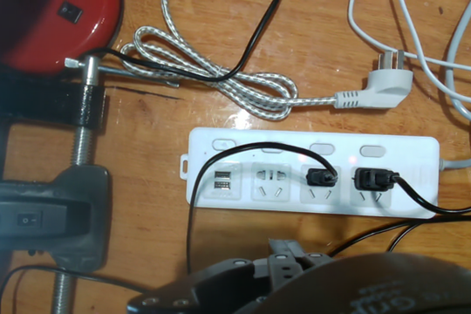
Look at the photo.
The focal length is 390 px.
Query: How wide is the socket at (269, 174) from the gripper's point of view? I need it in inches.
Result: 1.3
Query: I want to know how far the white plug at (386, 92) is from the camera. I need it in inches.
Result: 13.4
